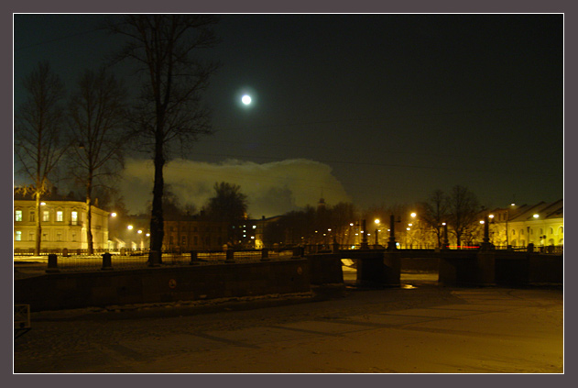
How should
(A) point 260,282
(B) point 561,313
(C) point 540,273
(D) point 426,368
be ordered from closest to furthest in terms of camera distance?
1. (D) point 426,368
2. (B) point 561,313
3. (A) point 260,282
4. (C) point 540,273

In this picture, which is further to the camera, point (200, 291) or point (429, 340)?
point (200, 291)

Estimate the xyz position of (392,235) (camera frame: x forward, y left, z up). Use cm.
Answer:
(5519, -1112, -443)

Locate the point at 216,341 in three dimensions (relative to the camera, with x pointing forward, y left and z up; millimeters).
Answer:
(16547, 2331, -4750)

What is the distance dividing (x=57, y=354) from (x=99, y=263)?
1457cm

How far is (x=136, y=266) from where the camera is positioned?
27.1m

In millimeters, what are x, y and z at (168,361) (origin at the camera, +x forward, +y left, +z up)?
(13055, 3073, -4260)

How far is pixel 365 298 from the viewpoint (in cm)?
3672

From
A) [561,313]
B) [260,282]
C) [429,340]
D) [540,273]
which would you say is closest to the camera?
[429,340]

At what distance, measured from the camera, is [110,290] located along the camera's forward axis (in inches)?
978

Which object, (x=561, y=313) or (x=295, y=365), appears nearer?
(x=295, y=365)

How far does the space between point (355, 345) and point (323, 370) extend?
3.83m

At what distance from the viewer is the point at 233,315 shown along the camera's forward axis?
2527 cm

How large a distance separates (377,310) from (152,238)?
1309 cm

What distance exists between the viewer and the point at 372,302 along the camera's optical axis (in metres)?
33.3

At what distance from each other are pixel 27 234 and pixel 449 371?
6028cm

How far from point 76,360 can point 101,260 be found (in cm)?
1710

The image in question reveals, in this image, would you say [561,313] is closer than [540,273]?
Yes

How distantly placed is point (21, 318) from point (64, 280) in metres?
8.55

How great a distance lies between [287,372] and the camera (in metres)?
11.8

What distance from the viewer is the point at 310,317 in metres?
23.7

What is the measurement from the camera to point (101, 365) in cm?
1270

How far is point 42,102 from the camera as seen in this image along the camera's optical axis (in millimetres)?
39656
